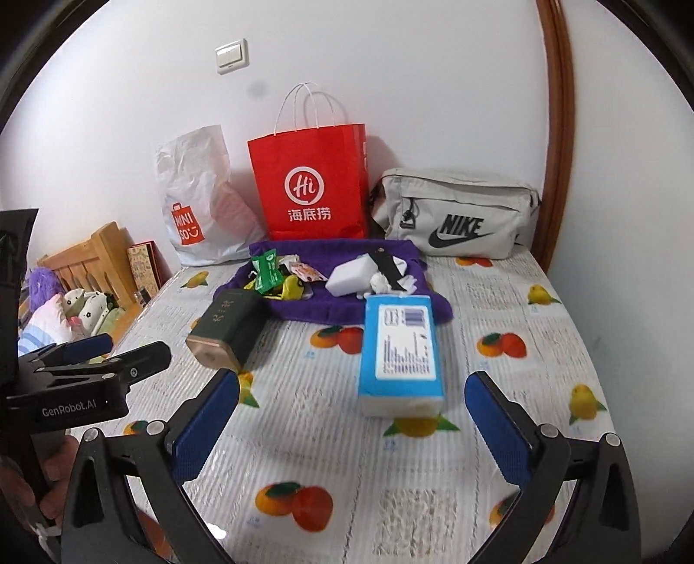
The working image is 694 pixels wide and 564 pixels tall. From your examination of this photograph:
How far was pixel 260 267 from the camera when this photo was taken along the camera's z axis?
0.486 m

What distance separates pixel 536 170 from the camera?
523 millimetres

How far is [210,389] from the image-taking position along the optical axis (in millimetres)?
88

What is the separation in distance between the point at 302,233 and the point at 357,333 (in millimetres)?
297

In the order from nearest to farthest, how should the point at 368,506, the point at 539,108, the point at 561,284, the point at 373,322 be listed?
the point at 368,506 → the point at 373,322 → the point at 539,108 → the point at 561,284

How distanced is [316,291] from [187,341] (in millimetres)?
243

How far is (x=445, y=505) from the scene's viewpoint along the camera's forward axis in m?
0.193

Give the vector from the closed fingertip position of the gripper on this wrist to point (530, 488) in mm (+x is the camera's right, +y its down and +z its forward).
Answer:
(45, 14, -85)

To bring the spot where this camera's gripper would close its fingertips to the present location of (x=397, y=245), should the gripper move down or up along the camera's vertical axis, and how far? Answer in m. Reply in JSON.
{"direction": "up", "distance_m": 0.139}

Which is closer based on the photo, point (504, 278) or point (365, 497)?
point (365, 497)

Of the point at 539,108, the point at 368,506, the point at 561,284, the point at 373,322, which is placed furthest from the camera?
the point at 561,284

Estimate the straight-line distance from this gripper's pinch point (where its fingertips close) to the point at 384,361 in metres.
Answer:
0.162

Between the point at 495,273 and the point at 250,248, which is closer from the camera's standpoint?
the point at 495,273

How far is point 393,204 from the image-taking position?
0.536 m

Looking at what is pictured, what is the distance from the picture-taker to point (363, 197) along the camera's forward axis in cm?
54.3

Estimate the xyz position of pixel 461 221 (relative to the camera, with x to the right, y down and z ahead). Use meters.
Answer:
(0.219, -0.149, 0.494)

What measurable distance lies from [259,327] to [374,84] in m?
0.567

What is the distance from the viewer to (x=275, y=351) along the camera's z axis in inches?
15.13

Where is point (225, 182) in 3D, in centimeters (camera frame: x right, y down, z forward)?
(-28.4, -25.1, 51.1)

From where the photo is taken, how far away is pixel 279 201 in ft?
1.790

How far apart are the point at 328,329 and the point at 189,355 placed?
0.243m

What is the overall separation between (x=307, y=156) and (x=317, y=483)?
1.758 ft

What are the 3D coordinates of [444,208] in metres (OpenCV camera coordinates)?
(0.184, -0.173, 0.492)

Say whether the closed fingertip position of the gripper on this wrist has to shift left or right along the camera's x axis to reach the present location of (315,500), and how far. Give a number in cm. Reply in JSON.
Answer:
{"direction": "left", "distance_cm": 3.9}

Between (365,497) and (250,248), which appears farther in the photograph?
(250,248)

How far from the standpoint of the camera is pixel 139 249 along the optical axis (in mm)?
758

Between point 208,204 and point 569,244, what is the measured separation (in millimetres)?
863
